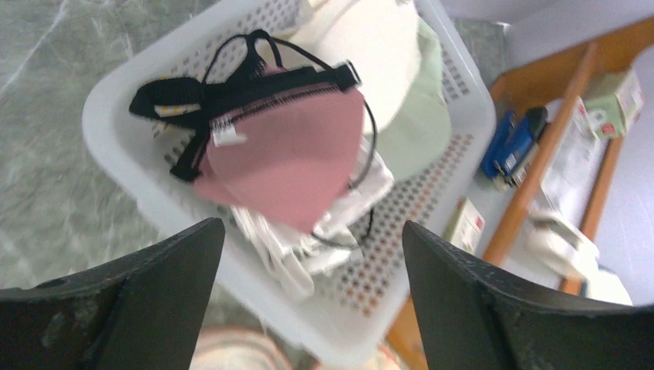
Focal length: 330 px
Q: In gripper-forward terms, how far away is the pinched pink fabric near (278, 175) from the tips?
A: I'd say 3.4 in.
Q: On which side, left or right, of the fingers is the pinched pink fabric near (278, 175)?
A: left
